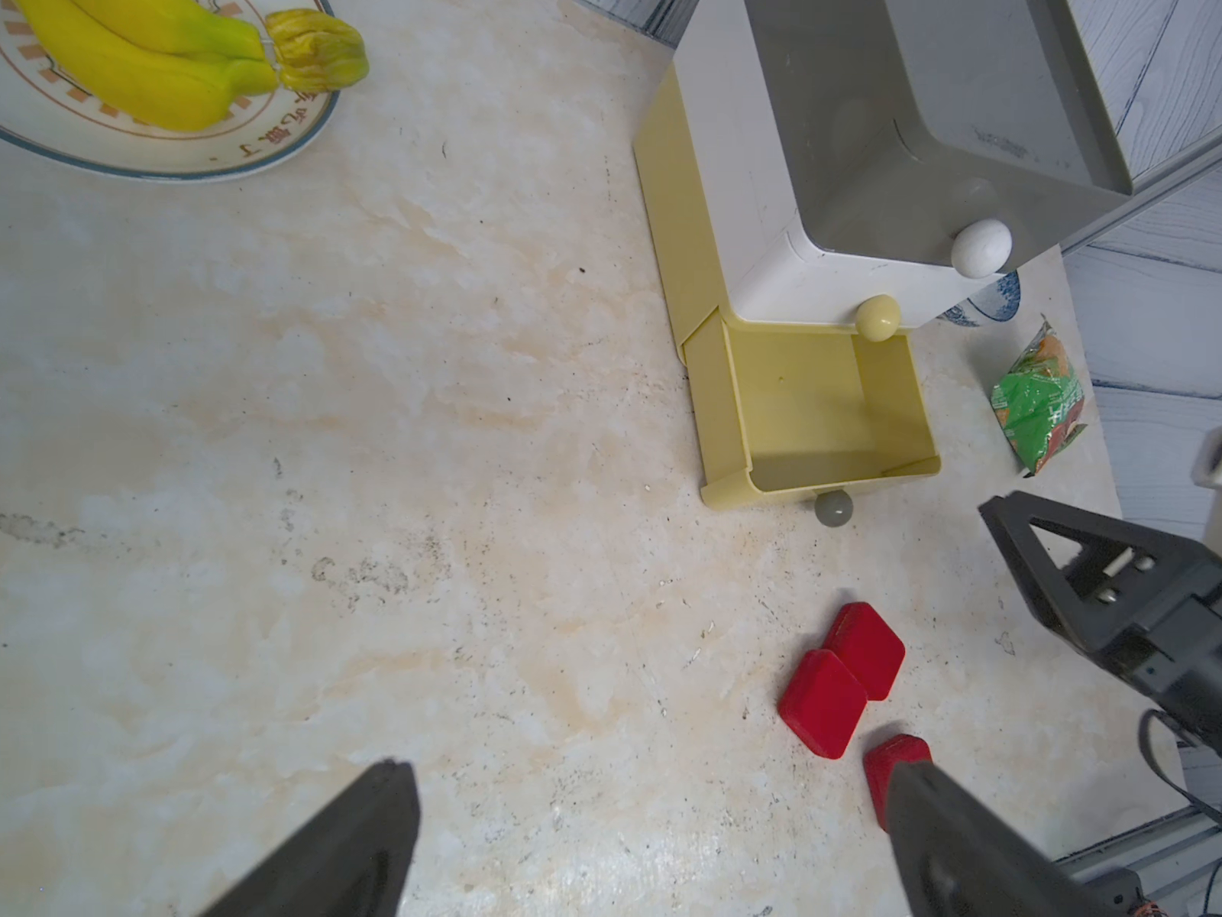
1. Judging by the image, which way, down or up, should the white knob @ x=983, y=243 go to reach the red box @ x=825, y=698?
down
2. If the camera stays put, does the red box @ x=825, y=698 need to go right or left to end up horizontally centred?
left
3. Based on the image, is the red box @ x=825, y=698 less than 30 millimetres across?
no
